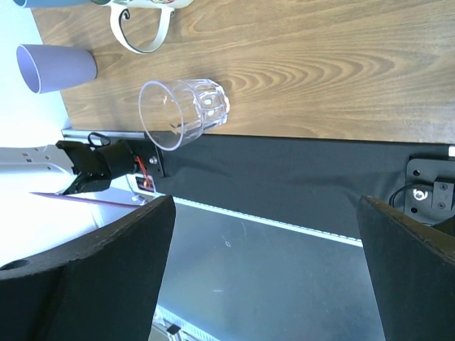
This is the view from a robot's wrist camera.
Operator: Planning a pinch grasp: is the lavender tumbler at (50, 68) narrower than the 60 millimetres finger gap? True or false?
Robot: False
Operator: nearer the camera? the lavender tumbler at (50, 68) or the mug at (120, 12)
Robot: The mug
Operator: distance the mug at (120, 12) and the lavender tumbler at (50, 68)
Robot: 26.2 centimetres
